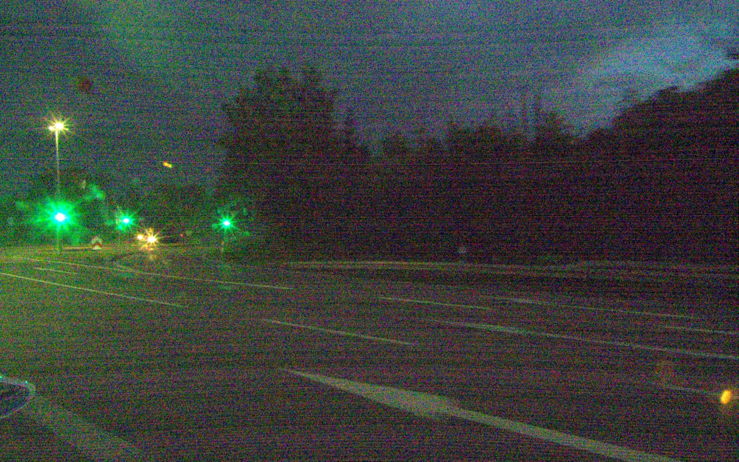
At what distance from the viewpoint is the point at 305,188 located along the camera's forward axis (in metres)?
23.8

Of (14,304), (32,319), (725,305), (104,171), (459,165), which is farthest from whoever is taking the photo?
(104,171)

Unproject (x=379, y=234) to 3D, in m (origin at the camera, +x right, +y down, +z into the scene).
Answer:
(0.52, -0.17, 20.44)

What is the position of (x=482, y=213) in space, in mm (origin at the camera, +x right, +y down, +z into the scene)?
(5085, -1055, 17130)

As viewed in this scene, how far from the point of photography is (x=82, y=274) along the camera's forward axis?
1488cm

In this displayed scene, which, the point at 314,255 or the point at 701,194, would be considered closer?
the point at 701,194

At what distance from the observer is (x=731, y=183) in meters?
12.3

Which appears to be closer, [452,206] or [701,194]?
[701,194]

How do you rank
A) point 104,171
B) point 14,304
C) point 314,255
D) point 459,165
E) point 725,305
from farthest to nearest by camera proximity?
point 104,171
point 314,255
point 459,165
point 725,305
point 14,304

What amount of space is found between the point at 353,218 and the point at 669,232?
47.2 feet

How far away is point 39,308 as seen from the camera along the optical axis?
26.4 ft

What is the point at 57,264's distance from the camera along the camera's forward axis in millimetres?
18875

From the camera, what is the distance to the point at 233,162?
84.3 ft

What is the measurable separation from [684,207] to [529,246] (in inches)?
206

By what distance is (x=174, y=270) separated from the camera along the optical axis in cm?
1694

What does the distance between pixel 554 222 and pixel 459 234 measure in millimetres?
4360

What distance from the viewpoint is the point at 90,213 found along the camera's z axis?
5993cm

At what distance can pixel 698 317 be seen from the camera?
26.1ft

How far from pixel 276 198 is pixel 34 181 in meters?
51.8

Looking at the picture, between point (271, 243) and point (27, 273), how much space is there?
49.8 ft

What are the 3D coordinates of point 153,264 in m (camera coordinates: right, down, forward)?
(-11.50, 1.34, 20.06)

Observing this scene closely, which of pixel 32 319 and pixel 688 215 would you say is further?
pixel 688 215

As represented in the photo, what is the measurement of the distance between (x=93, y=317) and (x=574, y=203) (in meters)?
15.7
